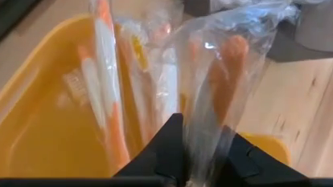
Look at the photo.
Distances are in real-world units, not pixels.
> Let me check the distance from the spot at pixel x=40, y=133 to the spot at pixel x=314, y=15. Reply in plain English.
distance from the spot at pixel x=40, y=133 to the spot at pixel x=314, y=15 is roughly 298 millimetres
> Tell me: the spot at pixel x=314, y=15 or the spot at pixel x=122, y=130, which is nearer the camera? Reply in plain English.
Out of the spot at pixel x=314, y=15 and the spot at pixel x=122, y=130, closest to the camera is the spot at pixel x=122, y=130.
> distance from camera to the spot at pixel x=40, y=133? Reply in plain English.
The z-distance from the camera to the spot at pixel x=40, y=133 is 203 millimetres.
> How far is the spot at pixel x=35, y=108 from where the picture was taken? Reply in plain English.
The spot at pixel x=35, y=108 is at a depth of 202 millimetres.
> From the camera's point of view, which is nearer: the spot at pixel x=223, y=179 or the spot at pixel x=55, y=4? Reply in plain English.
Comparing the spot at pixel x=223, y=179 and the spot at pixel x=55, y=4, the smaller distance from the camera belongs to the spot at pixel x=223, y=179.
